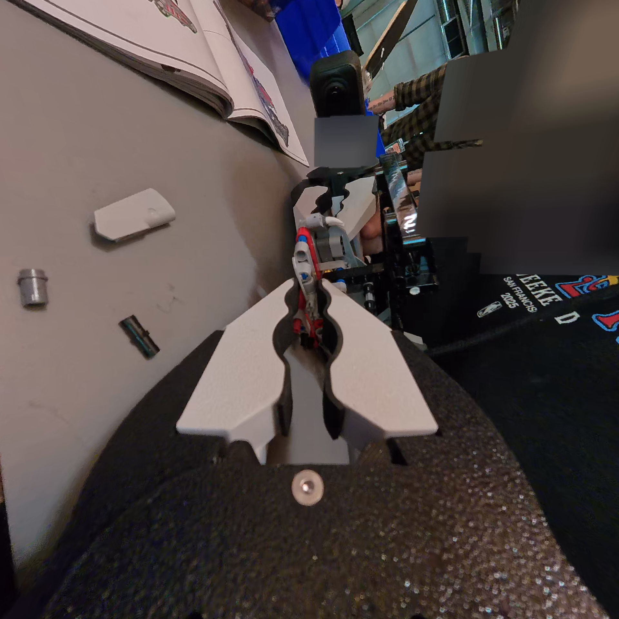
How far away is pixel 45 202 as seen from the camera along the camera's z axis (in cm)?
8.3

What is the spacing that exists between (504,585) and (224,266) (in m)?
0.15

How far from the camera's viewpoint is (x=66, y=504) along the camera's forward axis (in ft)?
0.22

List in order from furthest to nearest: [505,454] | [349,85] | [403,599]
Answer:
[349,85], [505,454], [403,599]

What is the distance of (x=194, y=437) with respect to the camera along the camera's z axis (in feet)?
0.21

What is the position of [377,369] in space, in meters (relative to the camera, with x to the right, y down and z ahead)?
(0.021, 0.019, 0.081)

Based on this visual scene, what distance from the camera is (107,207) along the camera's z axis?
94mm

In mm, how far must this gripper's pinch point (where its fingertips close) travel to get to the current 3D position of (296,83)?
503

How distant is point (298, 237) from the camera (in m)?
0.15

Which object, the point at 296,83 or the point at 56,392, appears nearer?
the point at 56,392

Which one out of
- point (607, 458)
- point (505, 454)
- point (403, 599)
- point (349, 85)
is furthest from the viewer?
point (349, 85)

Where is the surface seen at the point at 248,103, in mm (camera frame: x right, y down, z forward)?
(-50, -168, 211)

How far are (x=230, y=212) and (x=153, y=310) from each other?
0.09m

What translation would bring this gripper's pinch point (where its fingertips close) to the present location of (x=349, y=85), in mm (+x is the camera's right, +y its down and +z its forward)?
(35, -179, 71)

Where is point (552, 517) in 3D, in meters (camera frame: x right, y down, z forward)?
(0.144, 0.124, 0.154)

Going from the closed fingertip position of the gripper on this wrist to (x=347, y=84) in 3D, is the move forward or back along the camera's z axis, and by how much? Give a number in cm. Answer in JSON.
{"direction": "forward", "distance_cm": 7.0}

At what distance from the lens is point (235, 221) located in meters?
0.17

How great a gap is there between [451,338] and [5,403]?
0.963ft

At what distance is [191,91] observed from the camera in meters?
0.16

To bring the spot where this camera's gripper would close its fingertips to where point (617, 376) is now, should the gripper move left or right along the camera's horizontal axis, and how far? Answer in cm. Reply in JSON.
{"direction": "right", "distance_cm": 19.5}

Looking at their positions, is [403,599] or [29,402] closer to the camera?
[403,599]

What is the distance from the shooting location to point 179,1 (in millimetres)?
158

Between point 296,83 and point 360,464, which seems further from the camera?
point 296,83

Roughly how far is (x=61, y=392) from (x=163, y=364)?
31mm

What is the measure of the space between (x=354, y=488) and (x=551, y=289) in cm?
26.7

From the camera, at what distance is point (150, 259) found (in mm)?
110

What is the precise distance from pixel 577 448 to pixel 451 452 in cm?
16.7
